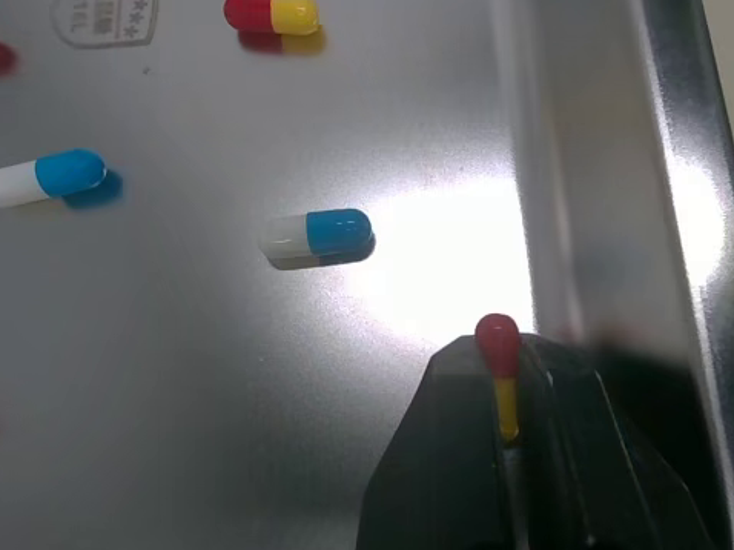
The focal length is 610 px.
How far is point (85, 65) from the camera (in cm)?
12.6
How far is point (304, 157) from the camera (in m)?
0.118
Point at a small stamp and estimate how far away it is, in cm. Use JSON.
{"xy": [106, 6], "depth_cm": 13.0}
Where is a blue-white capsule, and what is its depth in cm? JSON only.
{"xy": [317, 238], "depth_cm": 10.7}
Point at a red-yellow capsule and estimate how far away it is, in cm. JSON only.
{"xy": [495, 344], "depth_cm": 9.9}
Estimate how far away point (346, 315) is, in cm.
11.0
